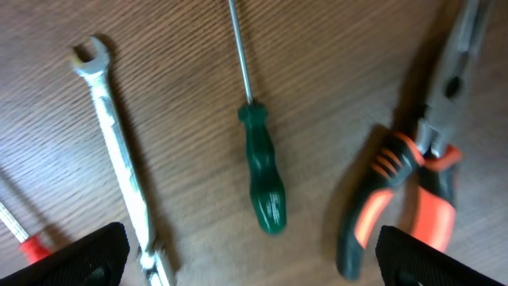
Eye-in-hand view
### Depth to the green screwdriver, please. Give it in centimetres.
About 13.4 centimeters.

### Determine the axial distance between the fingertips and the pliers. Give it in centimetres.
About 5.2 centimeters.

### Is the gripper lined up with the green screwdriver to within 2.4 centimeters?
Yes.

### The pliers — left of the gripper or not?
No.

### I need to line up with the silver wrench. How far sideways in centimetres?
Left 8.1 centimeters.

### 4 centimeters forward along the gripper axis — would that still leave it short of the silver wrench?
Yes.

